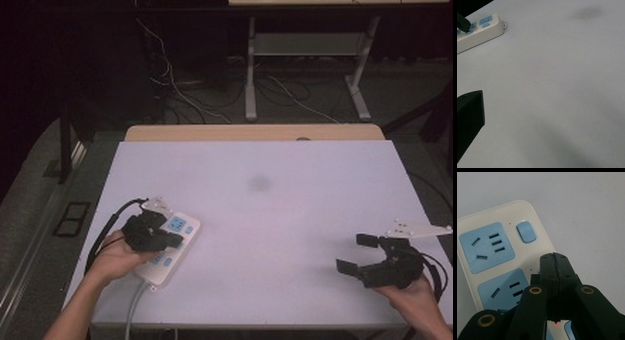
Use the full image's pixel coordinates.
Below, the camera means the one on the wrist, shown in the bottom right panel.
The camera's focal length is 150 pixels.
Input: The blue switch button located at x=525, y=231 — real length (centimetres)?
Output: Best guess, 1.8 cm.
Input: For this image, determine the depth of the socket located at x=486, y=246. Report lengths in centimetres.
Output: 11.8 cm.
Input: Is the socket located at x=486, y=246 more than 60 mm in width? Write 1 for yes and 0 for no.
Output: 0
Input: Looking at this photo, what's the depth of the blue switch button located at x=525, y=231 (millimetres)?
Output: Estimated at 125 mm.
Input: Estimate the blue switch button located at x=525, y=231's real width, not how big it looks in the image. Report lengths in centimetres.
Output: Around 1.2 cm, I'd say.
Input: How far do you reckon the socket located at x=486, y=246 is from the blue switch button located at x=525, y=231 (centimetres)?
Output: Just about 3.3 cm.
